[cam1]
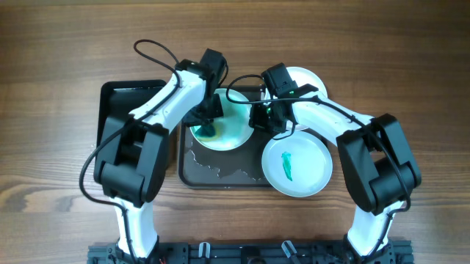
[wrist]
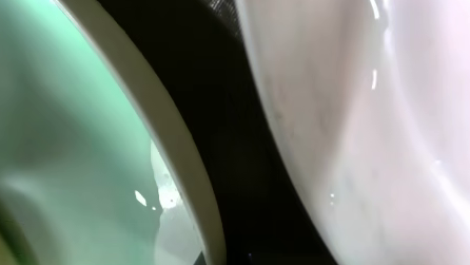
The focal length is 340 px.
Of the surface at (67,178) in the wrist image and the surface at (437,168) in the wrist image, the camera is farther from the surface at (67,178) in the wrist image.
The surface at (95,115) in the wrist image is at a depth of 97 mm.
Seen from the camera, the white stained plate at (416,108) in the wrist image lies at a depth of 63 mm.
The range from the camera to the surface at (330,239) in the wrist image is 79 mm.
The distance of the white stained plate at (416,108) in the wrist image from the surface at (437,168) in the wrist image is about 12 mm.
